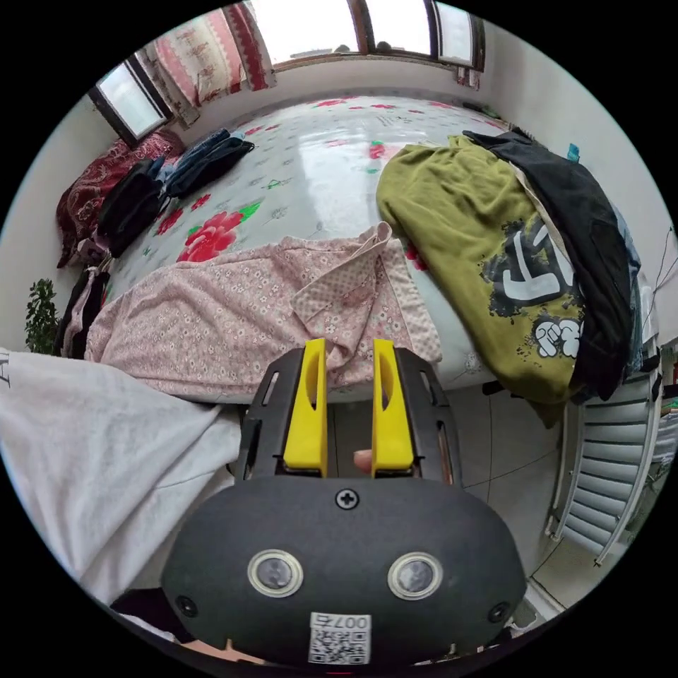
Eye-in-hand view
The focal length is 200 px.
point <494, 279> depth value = 22.7 cm.
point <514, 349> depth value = 19.6 cm.
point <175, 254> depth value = 38.8 cm.
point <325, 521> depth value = 4.0 cm.
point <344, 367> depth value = 24.8 cm.
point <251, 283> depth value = 29.0 cm.
